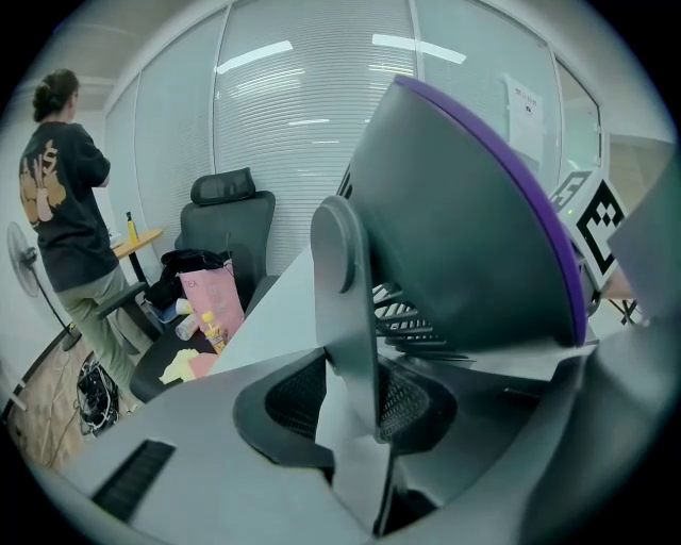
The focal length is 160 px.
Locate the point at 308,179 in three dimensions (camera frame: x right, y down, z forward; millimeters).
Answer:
(-169, -466, 722)

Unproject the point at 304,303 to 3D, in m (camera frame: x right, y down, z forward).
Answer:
(-0.053, 0.043, 0.222)

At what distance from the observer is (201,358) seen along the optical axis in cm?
37.7

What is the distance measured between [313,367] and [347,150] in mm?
839

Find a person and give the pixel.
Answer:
[64, 214]

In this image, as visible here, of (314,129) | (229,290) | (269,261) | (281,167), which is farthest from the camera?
(269,261)

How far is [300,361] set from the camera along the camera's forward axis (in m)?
0.08

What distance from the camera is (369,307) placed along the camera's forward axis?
0.06 meters

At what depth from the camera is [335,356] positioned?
0.09 meters

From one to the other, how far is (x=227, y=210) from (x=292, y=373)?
34.63 inches

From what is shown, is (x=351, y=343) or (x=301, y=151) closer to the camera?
(x=351, y=343)

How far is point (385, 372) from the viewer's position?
0.07 meters

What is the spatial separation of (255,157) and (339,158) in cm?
44.5

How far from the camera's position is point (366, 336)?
0.06 metres

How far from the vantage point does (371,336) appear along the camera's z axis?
0.204 ft

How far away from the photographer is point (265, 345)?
159mm

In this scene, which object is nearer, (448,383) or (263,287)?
(448,383)
